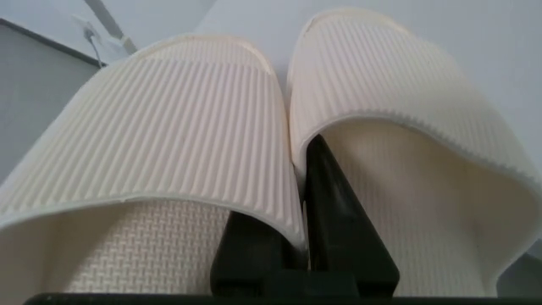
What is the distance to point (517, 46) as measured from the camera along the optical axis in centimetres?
25.9

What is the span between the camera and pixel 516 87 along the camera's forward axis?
0.242 meters

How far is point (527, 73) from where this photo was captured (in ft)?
0.809

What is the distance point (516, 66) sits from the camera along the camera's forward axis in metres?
0.250

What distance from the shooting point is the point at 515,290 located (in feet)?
1.415

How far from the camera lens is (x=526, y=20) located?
0.271m

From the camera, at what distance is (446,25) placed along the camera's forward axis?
27.4cm

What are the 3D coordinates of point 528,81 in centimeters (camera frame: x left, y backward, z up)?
(-23.3, -24.3, 6.1)

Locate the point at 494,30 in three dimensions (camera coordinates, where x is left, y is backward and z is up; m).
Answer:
(-0.224, -0.268, 0.118)

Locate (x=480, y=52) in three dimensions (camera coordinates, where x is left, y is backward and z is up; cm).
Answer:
(-20.3, -25.9, 9.2)

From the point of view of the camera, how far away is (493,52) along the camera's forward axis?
258 millimetres

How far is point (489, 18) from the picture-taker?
0.275 m
